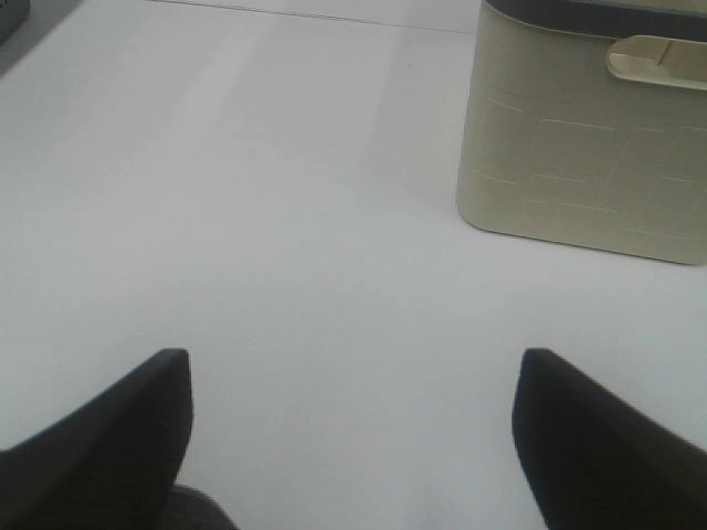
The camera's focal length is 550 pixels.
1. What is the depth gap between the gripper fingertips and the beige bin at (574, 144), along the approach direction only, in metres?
0.265 m
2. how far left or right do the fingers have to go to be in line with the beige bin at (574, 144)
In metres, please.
Right by 0.153 m
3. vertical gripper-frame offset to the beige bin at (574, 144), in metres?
Up by 0.004 m
